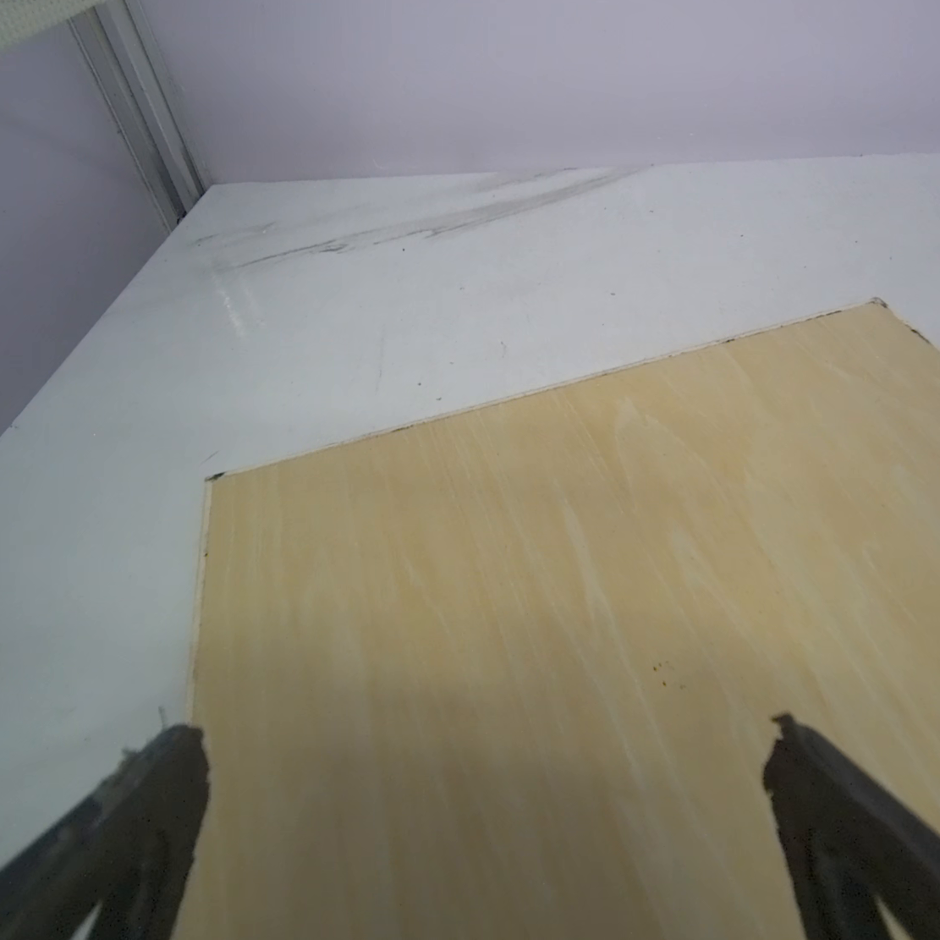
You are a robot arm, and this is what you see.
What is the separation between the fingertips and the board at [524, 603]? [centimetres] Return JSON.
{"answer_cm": 9.0}
